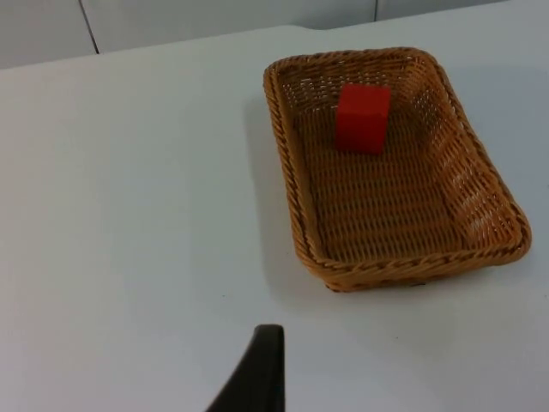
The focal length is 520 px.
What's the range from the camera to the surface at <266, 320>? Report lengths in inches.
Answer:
17.6 inches
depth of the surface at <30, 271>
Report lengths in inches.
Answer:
19.2 inches
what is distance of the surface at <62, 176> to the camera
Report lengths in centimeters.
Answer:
56.8 centimeters
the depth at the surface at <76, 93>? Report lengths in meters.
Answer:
0.666 meters
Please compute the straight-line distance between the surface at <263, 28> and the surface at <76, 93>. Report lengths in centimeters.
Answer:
27.2 centimeters
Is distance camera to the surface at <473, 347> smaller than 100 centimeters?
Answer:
yep
